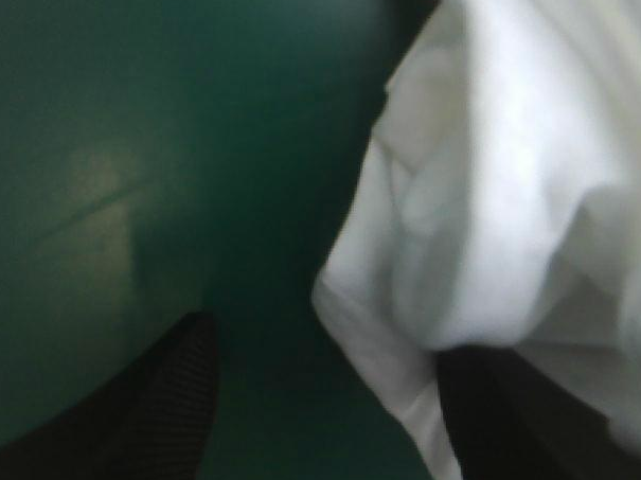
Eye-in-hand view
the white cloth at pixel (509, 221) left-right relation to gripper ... right
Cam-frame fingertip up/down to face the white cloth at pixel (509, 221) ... up
